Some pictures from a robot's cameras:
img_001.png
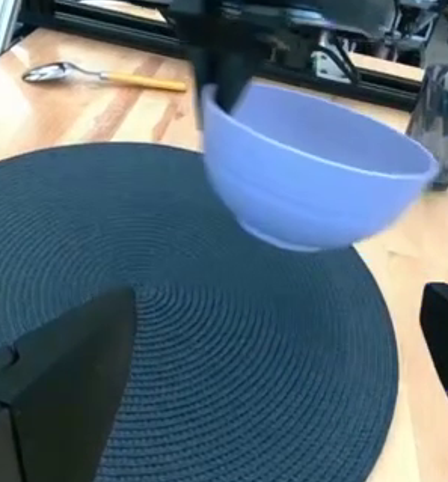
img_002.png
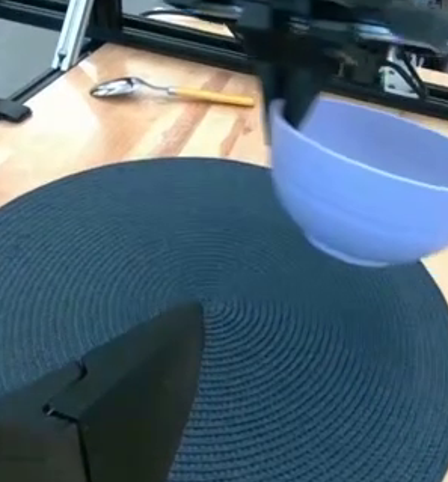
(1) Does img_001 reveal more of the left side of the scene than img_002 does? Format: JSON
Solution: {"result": "no"}
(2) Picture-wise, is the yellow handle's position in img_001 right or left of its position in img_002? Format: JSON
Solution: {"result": "left"}
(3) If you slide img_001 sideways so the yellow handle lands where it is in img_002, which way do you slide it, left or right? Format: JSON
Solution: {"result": "right"}
